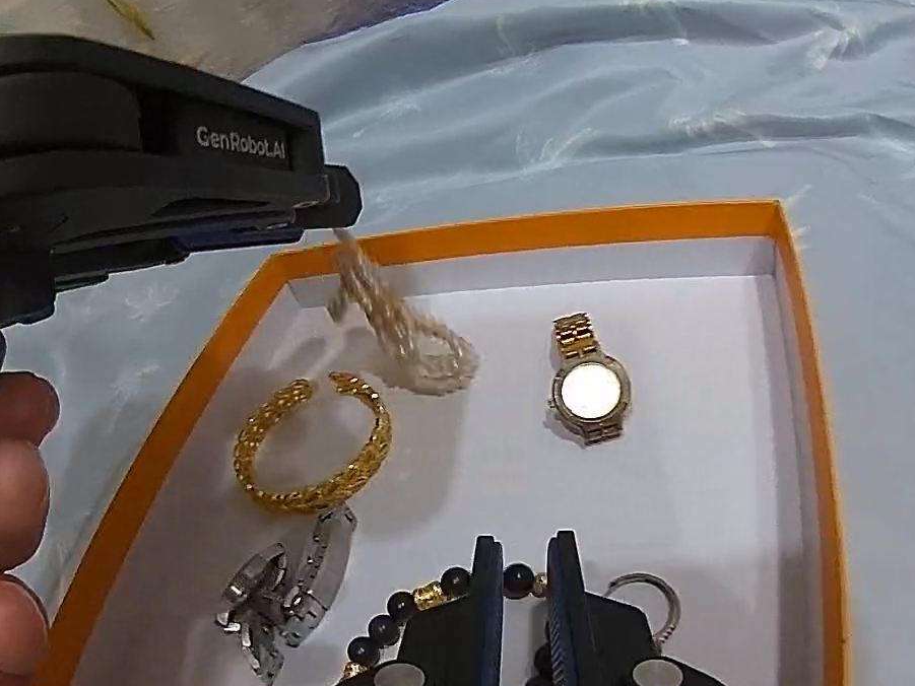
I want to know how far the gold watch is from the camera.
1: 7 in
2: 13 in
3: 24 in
1
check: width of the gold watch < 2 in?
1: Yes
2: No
1
